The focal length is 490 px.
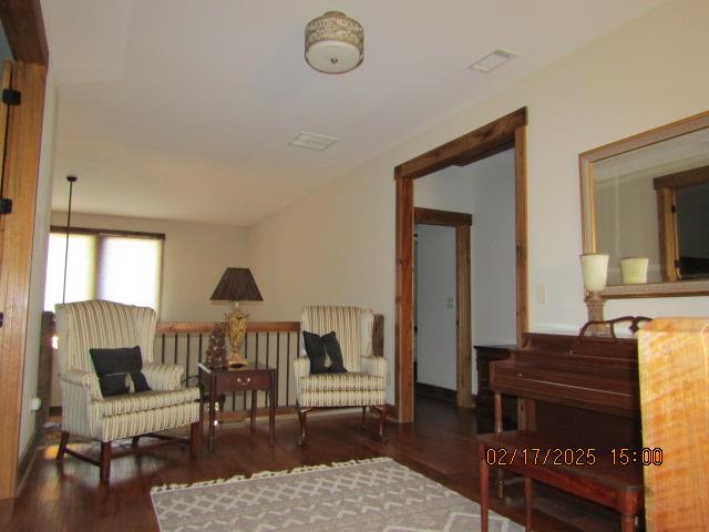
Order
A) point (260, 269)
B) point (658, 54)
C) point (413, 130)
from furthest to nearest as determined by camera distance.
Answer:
point (260, 269) → point (413, 130) → point (658, 54)

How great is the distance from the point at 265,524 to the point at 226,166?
4139 mm

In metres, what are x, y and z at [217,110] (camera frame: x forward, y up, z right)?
(3.97, 1.25, -1.10)

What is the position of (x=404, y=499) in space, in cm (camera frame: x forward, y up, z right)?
(256, -121, 26)

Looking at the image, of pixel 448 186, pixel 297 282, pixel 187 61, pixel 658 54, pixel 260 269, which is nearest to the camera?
pixel 658 54

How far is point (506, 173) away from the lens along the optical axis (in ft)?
16.9

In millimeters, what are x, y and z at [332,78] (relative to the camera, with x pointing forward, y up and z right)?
(3404, 1297, -149)

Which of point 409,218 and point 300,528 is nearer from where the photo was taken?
point 300,528

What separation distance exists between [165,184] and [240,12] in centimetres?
402

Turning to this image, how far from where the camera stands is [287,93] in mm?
3652

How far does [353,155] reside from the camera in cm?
512

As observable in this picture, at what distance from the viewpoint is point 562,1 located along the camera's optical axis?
2545 mm

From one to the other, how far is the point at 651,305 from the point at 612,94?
1185 mm

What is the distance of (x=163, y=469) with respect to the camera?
2990mm

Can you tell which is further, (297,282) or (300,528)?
(297,282)

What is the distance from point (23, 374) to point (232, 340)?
144cm

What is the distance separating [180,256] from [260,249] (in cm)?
143

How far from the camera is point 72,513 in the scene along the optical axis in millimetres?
2342

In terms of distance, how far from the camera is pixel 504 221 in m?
5.14

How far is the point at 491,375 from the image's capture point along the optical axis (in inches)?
105

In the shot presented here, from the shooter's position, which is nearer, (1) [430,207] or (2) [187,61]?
(2) [187,61]

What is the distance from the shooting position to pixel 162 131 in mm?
4449

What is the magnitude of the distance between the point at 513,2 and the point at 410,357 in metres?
2.94
